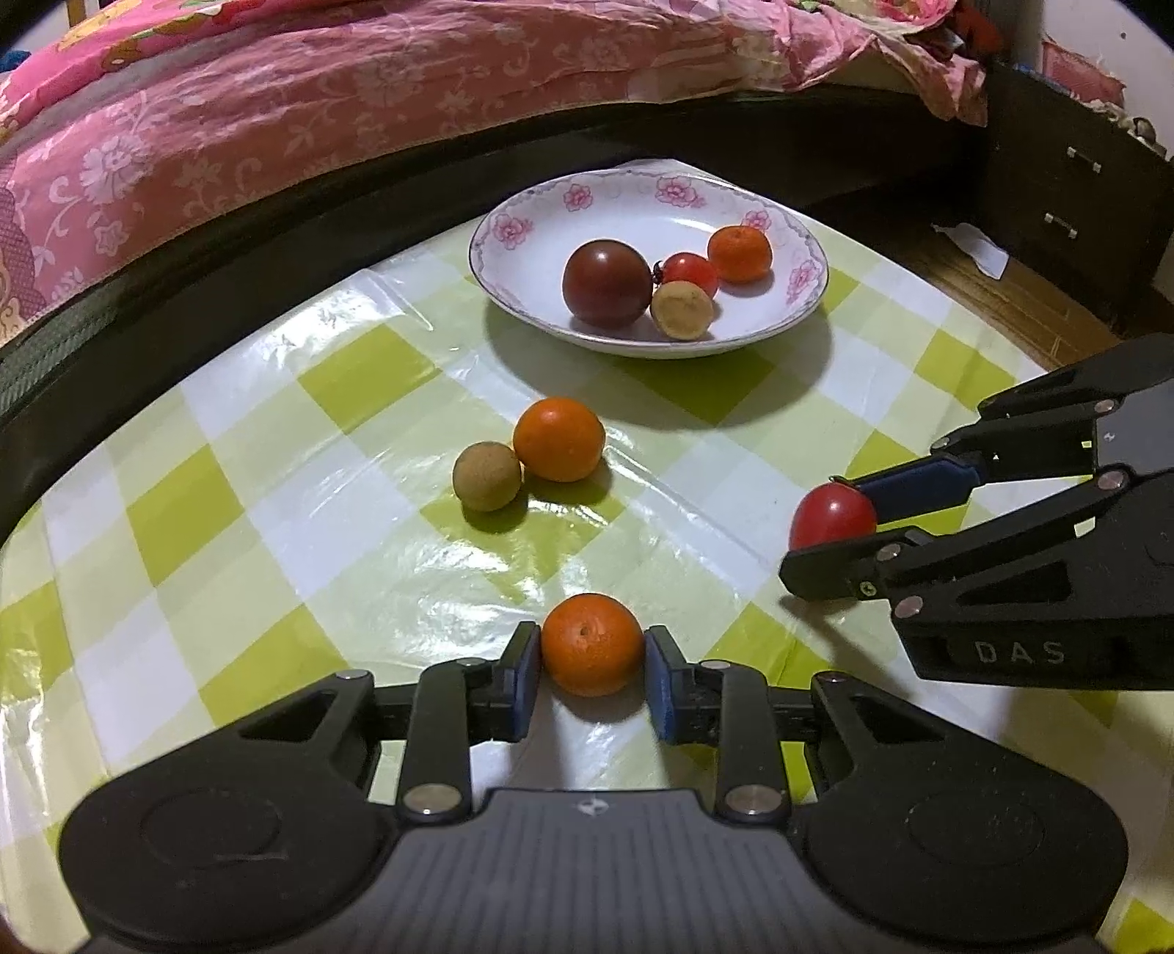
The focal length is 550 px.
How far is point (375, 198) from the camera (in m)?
0.267
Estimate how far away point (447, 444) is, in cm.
22.0
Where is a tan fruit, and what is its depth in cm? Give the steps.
Pixel: (486, 475)
Edges: (455, 494), (517, 459)
Size in pixels = √((517 - 455)² + (494 - 459)²) = 71 px
Real size ≈ 2.5 cm
Depth = focal length · real size / size in pixels = 550 · 2.5 / 71 = 19.4 cm
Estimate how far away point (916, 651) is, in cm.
10.2
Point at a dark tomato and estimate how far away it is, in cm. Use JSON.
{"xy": [607, 283], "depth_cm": 22.3}
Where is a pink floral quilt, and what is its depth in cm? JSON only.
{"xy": [294, 96], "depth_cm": 20.0}
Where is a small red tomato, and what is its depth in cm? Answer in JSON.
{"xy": [690, 272], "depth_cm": 24.3}
